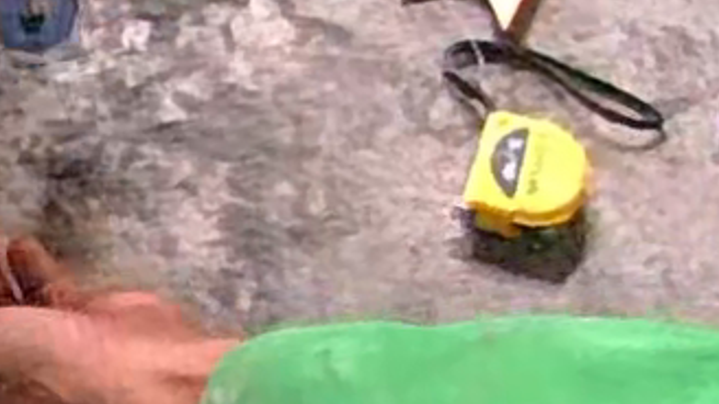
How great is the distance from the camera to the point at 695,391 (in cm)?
39.5

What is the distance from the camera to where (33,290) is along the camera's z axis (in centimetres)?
62.7

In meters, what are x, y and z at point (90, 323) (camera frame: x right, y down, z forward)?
(-0.107, 0.049, 0.550)

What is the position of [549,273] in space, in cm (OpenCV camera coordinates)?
(9.0, 3.4, 66.0)

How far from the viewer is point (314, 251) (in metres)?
0.662

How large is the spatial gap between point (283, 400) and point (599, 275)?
22.4 cm

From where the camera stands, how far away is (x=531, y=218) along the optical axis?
25.51 inches

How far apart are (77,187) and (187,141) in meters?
0.058

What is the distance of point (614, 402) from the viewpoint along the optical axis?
41.4 centimetres

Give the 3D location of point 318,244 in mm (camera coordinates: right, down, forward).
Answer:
(-19, 21, 664)

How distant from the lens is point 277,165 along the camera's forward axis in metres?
0.676

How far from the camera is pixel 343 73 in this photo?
27.25 inches

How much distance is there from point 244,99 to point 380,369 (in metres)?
0.244

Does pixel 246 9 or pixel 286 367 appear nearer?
pixel 286 367

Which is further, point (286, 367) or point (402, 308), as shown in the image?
point (402, 308)

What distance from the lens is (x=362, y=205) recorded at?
67.2 cm

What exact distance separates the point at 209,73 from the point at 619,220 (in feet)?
0.701

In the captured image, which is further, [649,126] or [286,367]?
[649,126]

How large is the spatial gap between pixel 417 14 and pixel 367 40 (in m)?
0.030

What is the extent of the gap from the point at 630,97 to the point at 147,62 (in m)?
0.241

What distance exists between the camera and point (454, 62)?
0.693 m
